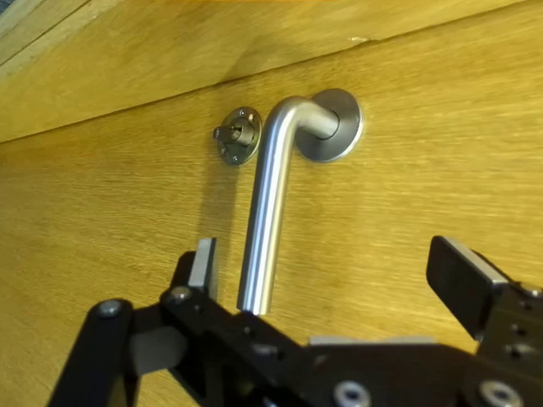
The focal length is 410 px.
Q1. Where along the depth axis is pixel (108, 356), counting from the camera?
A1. 89mm

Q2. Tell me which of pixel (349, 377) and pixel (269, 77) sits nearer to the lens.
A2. pixel (349, 377)

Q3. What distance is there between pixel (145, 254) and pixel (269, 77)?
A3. 208mm

